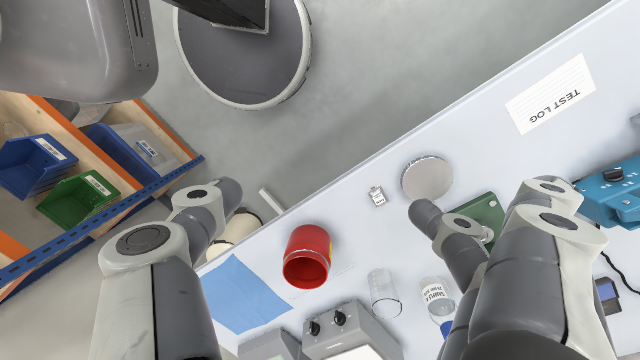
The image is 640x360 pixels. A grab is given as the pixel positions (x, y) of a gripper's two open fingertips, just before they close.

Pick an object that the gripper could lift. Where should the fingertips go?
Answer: [[366, 294], [397, 286]]

